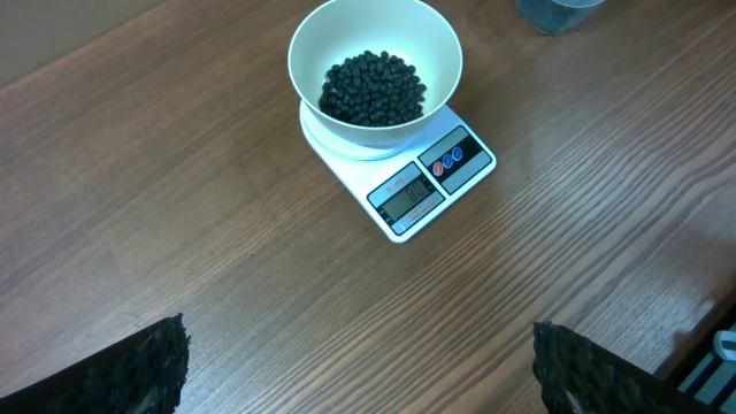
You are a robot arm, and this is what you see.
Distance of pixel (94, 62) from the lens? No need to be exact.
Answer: About 19 in
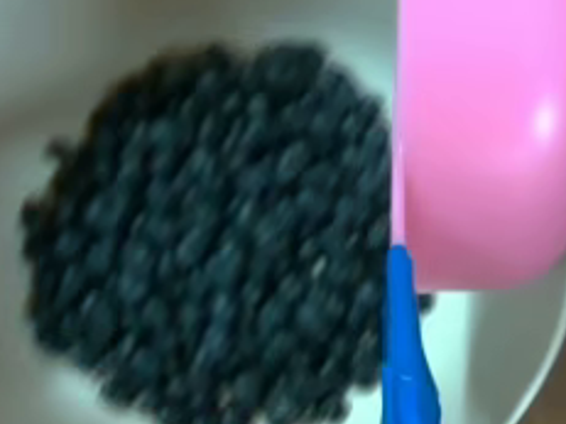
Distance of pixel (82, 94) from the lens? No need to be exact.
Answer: About 10 in
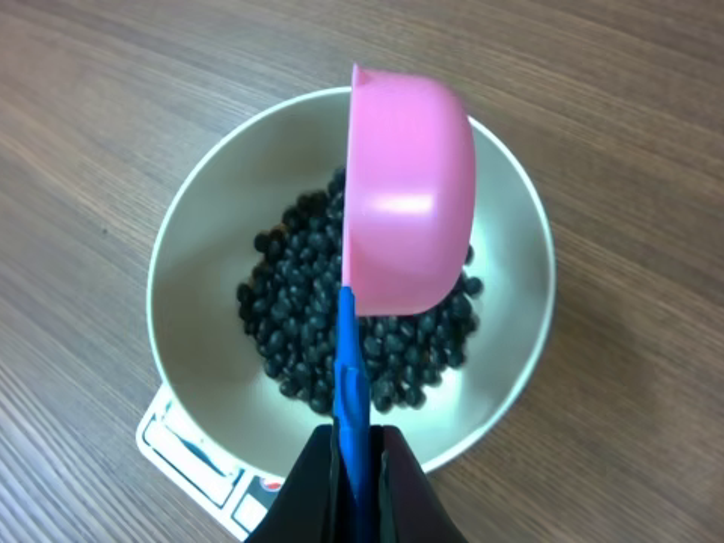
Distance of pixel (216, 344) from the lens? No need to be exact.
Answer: About 9 in
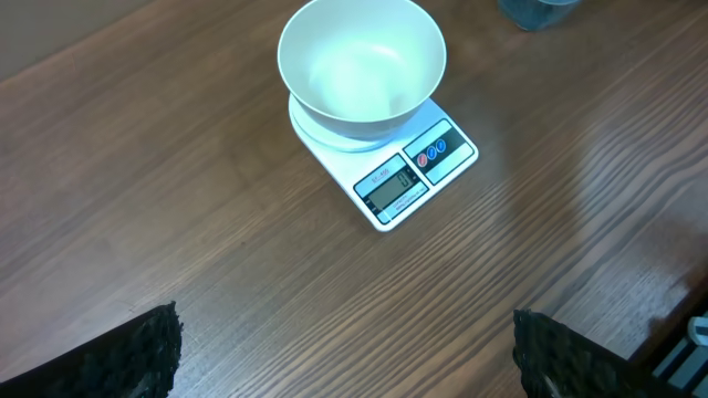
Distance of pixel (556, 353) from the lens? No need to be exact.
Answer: About 3 in
